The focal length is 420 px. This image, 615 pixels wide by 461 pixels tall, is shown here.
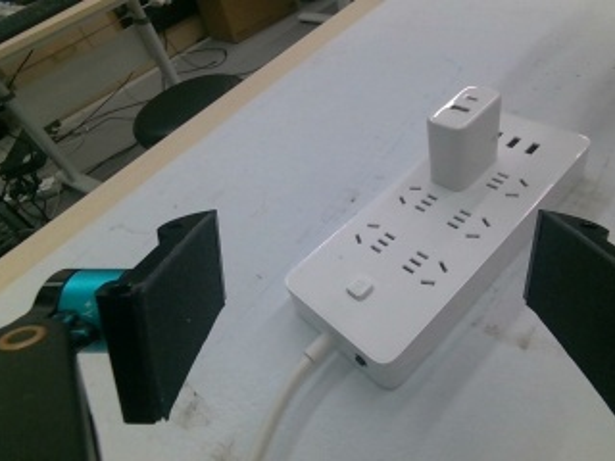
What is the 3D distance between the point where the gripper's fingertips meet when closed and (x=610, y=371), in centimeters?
5.8

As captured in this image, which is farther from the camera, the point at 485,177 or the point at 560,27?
the point at 560,27

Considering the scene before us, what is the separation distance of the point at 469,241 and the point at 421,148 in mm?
139

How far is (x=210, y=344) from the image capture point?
0.269 meters

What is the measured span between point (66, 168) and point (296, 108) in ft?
5.122

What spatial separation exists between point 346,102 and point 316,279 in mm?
251

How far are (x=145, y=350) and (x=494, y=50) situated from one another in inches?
18.88

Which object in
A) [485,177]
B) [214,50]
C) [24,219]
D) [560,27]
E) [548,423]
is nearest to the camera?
[548,423]

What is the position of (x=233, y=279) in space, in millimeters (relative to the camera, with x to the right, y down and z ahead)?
(-52, 35, 303)

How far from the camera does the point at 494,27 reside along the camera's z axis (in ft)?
1.547

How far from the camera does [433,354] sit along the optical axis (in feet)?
0.743

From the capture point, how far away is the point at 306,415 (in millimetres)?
222

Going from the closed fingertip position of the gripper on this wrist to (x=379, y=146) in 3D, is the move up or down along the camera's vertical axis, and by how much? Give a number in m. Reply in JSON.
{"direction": "up", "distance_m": 0.082}

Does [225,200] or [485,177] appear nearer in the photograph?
[485,177]

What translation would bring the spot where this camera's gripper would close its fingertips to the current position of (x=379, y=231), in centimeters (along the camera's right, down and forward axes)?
(2.7, -0.7, 14.7)

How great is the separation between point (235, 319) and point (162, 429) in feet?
0.243

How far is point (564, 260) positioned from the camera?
0.088 metres

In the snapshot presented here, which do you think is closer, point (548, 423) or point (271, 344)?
point (548, 423)

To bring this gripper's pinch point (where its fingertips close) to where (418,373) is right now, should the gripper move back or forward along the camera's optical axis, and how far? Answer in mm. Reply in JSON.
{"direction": "forward", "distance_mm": 109}

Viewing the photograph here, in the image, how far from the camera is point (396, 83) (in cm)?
43.6

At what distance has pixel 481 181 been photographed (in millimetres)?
267

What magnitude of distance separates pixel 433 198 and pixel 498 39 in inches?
11.72

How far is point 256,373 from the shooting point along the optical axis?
0.247 m

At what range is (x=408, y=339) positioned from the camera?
20.5 centimetres

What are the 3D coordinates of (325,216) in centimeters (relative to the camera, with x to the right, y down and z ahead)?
(1.5, -1.1, 32.4)

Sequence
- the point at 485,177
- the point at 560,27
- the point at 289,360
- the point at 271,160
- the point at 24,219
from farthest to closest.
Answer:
the point at 24,219
the point at 560,27
the point at 271,160
the point at 485,177
the point at 289,360

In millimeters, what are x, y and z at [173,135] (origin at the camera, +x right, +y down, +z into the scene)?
(-159, -114, 513)
